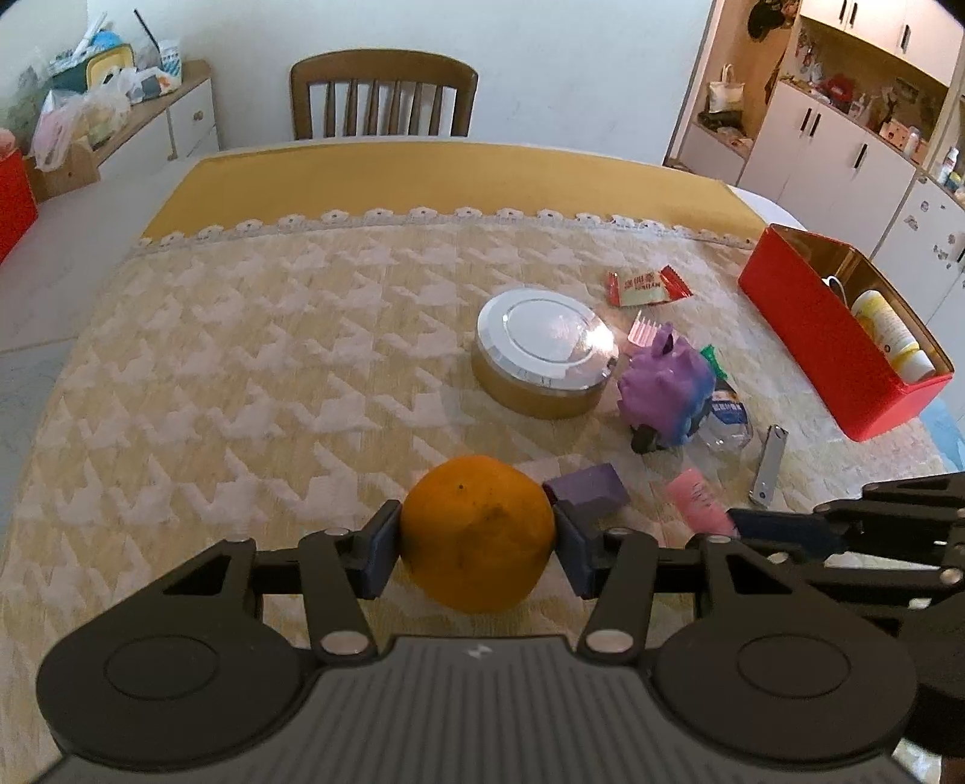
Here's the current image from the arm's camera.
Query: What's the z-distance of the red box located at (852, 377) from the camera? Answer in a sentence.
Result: Relative to the camera, the red box located at (852, 377) sits at a depth of 23.5 centimeters.
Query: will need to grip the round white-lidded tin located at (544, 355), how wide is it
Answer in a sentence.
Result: Edge to edge, the round white-lidded tin located at (544, 355) spans 6.9 centimeters.
